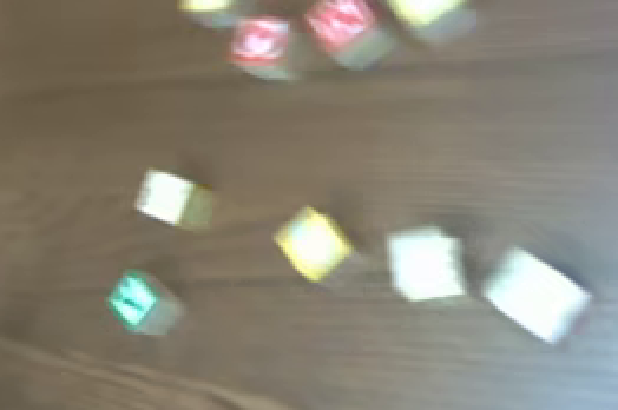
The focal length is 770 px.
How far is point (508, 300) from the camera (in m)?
0.371
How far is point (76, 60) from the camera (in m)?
0.622
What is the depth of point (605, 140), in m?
0.385
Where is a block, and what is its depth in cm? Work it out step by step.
Pixel: (538, 300)
Endpoints: (516, 322), (554, 269)
Size in the image = sqrt((554 - 516)^2 + (322 - 269)^2) = 65 px
Actual size ≈ 3.1 cm
Distance = focal length * actual size / size in the image = 770 * 3.1 / 65 = 36.7 cm
